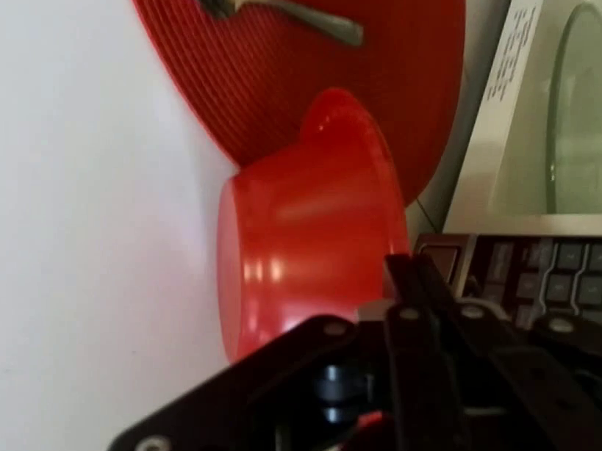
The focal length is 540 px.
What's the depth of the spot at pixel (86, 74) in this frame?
21.3 cm
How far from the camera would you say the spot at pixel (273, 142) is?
29.0 cm
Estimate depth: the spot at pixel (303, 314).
19.4 cm
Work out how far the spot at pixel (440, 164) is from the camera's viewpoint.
45.6 cm
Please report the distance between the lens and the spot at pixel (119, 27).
22.3 cm
